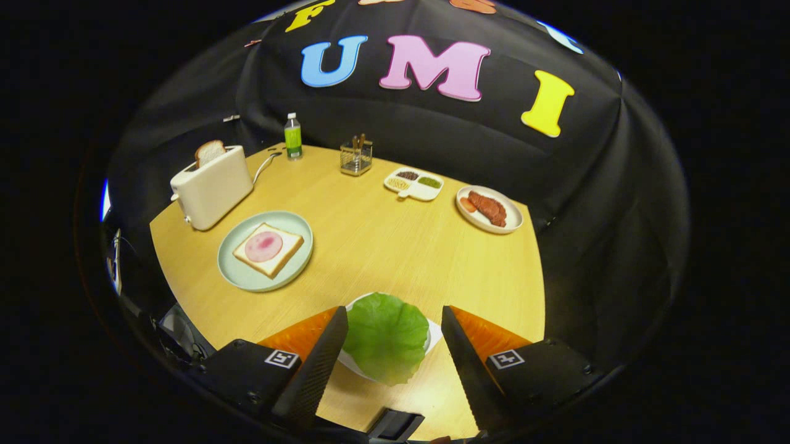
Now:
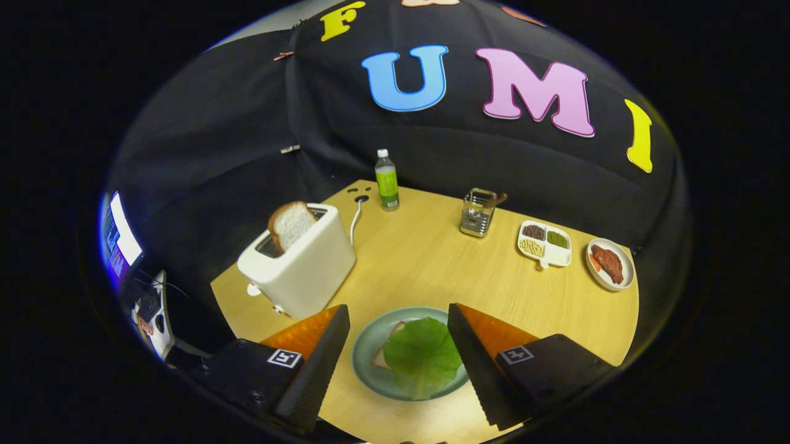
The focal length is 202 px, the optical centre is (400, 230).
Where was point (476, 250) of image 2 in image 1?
[349, 184]
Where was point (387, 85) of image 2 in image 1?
[314, 67]
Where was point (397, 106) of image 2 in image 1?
[316, 83]
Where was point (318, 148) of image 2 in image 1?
[253, 117]
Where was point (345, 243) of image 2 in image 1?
[245, 173]
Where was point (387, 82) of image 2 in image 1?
[314, 64]
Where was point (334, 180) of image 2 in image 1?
[262, 145]
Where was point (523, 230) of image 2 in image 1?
[397, 173]
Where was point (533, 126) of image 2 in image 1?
[421, 93]
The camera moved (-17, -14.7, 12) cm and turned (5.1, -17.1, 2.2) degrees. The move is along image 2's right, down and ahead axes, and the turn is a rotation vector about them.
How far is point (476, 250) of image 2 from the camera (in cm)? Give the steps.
Same point in image 1: (349, 184)
Lens distortion: too large to triangulate
Depth ≈ 46.0 cm
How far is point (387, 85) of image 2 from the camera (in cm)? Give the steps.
Same point in image 1: (314, 67)
Lens distortion: too large to triangulate
Depth ≈ 53.1 cm
